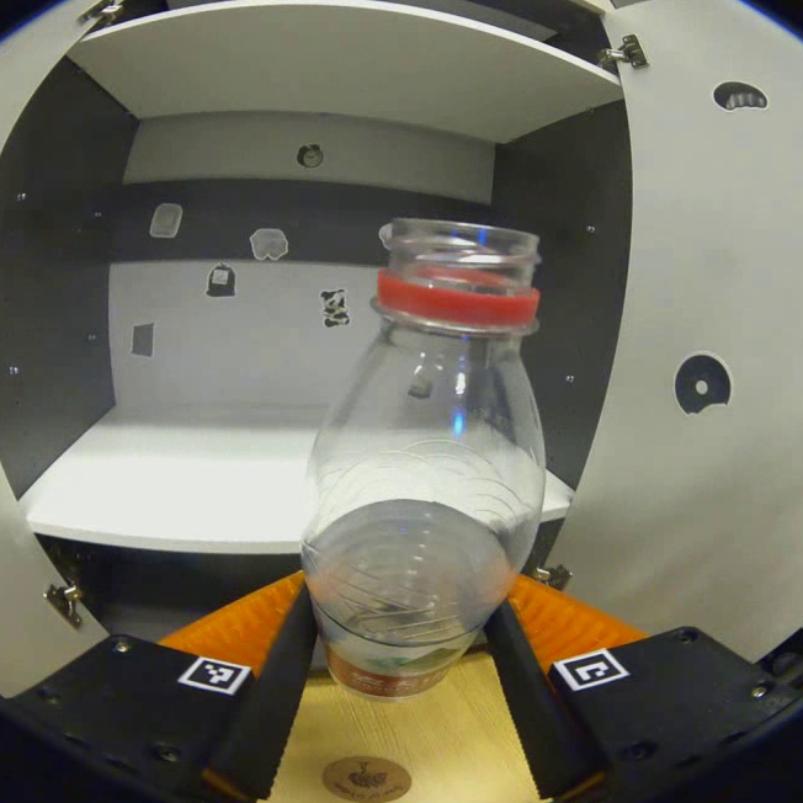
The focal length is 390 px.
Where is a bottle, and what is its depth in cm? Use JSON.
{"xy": [427, 455], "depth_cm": 7.4}
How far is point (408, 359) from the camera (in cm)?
7.4
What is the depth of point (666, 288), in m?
0.227
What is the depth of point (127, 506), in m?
0.236
